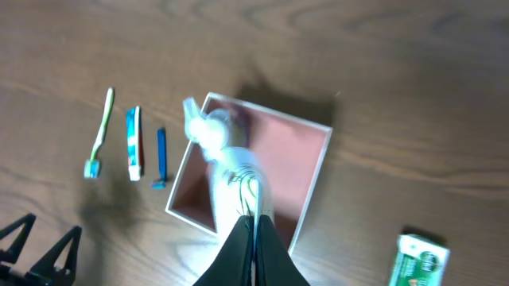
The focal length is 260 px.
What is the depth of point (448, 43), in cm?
41.1
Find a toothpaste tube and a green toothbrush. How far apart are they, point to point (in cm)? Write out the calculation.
Toothpaste tube: at (133, 114), depth ≈ 52.6 cm
Green toothbrush: at (92, 164), depth ≈ 52.8 cm
Offset in the image plane ≈ 13.4 cm
Depth offset = 52.8 − 52.6 = 0.2 cm
Distance = √(offset in the image plane² + depth offset²) = √(13.4² + 0.2²) = 13.4 cm
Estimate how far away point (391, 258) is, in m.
0.387
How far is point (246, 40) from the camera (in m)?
0.494
